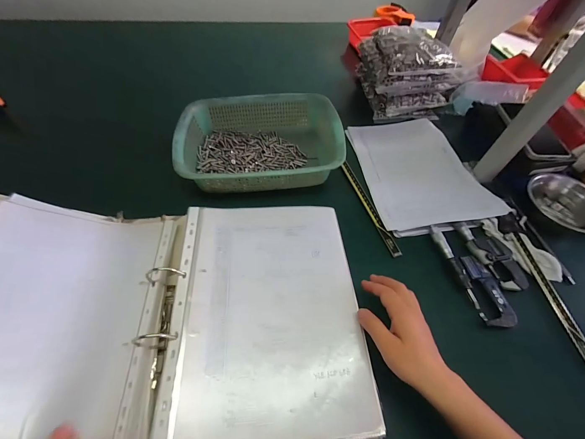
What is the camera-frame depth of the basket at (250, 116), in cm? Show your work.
Opposite edges: (171, 148), (345, 137)
Physical size across the view: about 33.8 cm
Apparent size = sqrt((345 - 171)^2 + (148 - 137)^2) = 174 px
Focal length: about 270 px
Depth = focal length * physical size / apparent size = 270 * 33.8 / 174 = 52.4 cm
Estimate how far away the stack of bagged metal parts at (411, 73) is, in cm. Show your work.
Opposite edges: (356, 72), (465, 72)
Physical size across the view: about 25.8 cm
Apparent size = 465 - 356 = 109 px
Depth = focal length * physical size / apparent size = 270 * 25.8 / 109 = 63.9 cm
